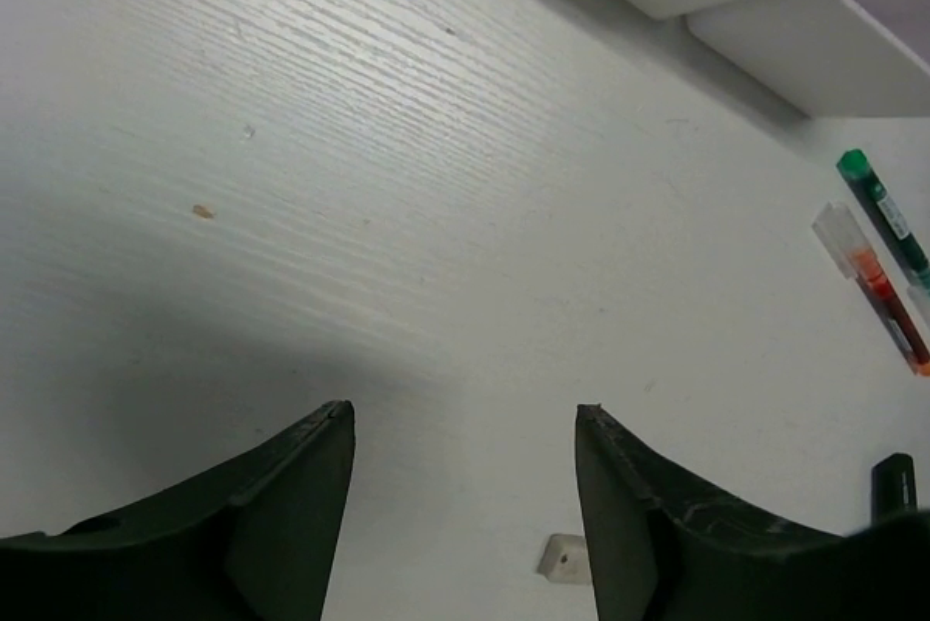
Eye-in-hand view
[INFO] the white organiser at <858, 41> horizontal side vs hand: right
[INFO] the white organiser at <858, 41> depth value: 8 inches
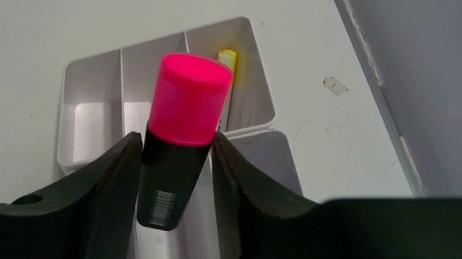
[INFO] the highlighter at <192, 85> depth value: 5 inches
